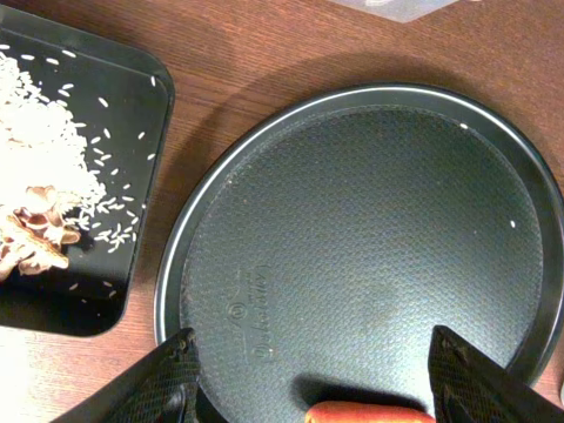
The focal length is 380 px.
Report the depth value at the point at [528, 255].
Answer:
~0.333 meters
Where in the image do you see a flat black tray, and how far from the camera (in m)?
Answer:
[118, 94], 0.268 meters
